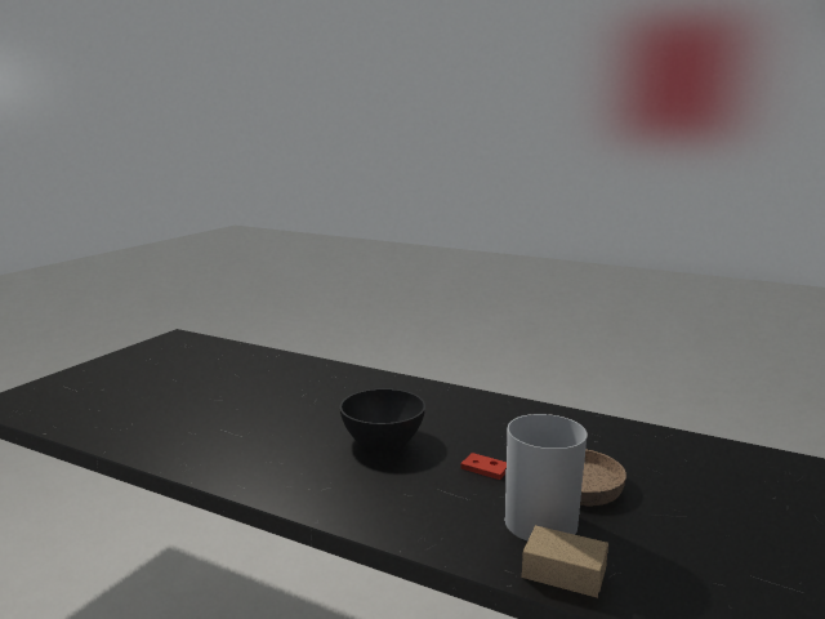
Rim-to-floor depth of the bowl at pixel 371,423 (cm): 5.6
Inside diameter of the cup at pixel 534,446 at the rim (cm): 9.3
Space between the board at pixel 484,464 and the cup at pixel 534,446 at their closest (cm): 6.8
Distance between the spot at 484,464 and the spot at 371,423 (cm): 17.6
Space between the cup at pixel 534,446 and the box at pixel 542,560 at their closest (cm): 1.5
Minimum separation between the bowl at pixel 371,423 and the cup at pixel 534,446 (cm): 19.8
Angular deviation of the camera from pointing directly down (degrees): 74
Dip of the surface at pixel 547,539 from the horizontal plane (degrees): 0
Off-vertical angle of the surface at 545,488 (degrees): 1
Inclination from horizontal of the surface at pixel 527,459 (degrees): 89
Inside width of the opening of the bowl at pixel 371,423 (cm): 12.8
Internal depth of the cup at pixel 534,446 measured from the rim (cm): 12.4
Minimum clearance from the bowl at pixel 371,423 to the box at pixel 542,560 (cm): 28.1
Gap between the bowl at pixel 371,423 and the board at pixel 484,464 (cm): 9.0
